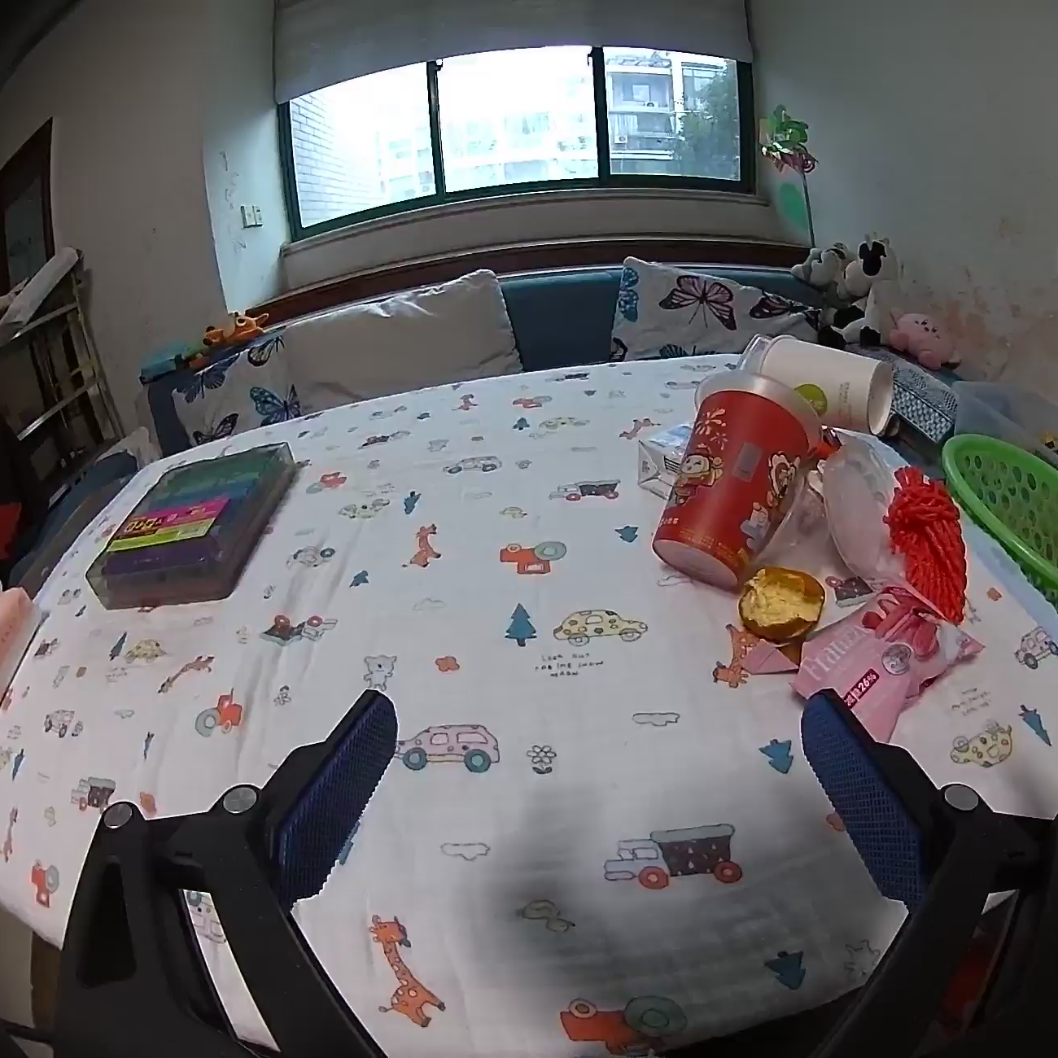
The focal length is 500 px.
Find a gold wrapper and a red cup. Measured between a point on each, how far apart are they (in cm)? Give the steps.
Gold wrapper: pixel (779, 601), depth: about 26.9 cm
Red cup: pixel (751, 435), depth: about 27.8 cm
Difference across the image: about 9.7 cm
Depth difference = 27.8 - 26.9 = 0.9 cm
Total distance = sqrt(difference across the image^2 + depth difference^2) = sqrt(9.7^2 + 0.9^2) = 9.7 cm
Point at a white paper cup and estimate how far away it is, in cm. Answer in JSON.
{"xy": [850, 391], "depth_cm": 28.5}
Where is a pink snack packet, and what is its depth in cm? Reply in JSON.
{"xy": [891, 648], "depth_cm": 21.4}
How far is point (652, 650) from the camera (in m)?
0.27
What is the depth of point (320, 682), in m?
0.26
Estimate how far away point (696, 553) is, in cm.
27.5
